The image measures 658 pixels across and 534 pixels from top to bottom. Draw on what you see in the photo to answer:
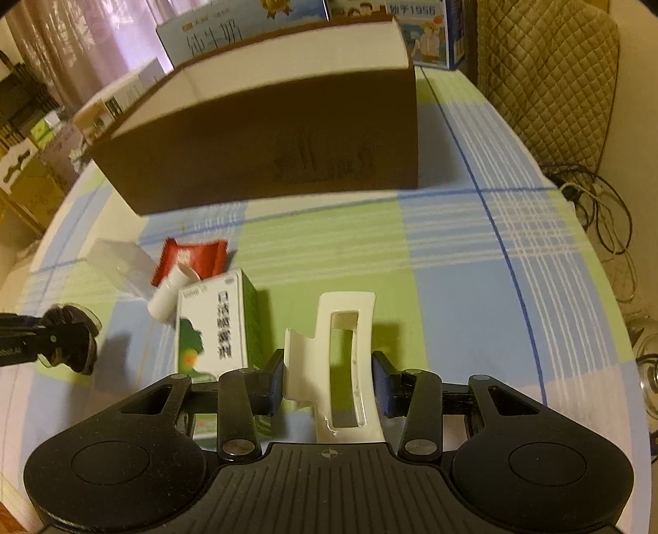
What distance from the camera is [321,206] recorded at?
0.279 m

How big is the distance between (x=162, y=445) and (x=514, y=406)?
88 mm

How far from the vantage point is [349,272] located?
0.232 meters

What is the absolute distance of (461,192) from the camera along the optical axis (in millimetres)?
256

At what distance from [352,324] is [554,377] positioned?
0.140m

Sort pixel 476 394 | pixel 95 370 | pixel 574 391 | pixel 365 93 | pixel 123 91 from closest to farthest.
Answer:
pixel 476 394 → pixel 574 391 → pixel 365 93 → pixel 95 370 → pixel 123 91

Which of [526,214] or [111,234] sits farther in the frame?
[111,234]

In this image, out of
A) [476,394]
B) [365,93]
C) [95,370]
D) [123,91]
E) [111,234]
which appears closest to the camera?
[476,394]

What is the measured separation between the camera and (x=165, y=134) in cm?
23.7

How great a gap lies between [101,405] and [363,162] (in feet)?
1.051

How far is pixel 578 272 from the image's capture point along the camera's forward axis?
18.6 cm

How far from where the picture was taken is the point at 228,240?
0.282 metres

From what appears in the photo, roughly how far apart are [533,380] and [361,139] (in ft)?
0.703

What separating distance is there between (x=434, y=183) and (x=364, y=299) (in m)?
0.174

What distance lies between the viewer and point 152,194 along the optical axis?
30.9cm

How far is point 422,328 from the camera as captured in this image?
194 millimetres

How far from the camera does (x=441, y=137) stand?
0.307 metres

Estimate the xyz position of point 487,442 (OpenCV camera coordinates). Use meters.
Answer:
(0.034, 0.037, 0.052)

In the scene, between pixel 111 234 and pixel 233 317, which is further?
pixel 111 234

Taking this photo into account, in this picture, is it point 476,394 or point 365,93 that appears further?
point 365,93

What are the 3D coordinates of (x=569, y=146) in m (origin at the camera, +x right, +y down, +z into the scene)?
(0.596, -0.312, 0.556)

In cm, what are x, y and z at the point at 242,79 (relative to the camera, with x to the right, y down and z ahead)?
(-13.5, -29.7, 41.1)
